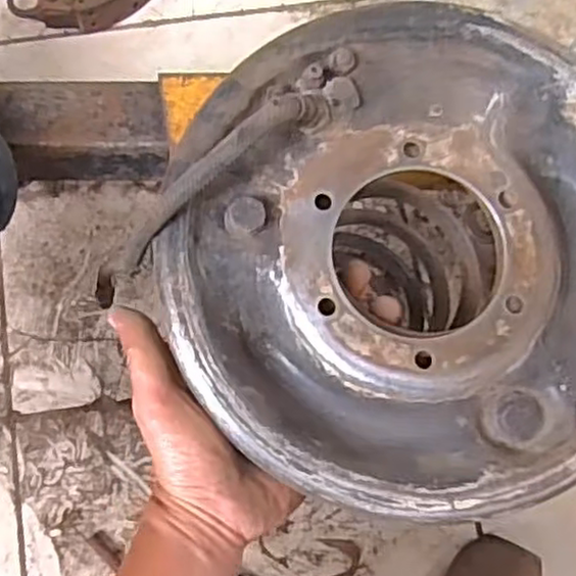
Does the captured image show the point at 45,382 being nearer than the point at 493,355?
No

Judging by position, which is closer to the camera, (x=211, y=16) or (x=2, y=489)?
(x=2, y=489)

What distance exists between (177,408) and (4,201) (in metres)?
0.250

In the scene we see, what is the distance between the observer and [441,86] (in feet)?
1.351

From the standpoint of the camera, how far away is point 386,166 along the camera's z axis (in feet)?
1.320

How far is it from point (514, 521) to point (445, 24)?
0.458 meters

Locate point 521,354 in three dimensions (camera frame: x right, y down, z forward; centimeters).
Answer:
(11.9, 3.6, 40.1)

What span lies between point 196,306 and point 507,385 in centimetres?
17.1

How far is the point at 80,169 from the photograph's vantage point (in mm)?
572

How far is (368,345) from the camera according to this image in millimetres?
386

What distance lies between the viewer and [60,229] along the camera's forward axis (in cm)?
68.7

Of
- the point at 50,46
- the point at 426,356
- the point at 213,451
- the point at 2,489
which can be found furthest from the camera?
the point at 50,46

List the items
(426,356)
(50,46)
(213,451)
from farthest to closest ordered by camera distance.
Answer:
(50,46) → (426,356) → (213,451)

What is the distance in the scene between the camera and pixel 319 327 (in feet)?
1.265

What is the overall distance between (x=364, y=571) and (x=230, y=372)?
1.142 feet

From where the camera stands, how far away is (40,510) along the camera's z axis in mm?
611

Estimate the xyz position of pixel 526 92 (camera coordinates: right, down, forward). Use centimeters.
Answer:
(12.6, -10.6, 41.9)

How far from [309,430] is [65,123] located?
1.040 feet

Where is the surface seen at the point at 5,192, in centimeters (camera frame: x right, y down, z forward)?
(-21.0, -7.1, 50.8)

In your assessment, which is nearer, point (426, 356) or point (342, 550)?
point (426, 356)

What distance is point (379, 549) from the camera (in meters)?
0.646

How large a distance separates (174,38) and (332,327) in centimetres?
49.6

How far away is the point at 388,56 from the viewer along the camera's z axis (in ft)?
1.339
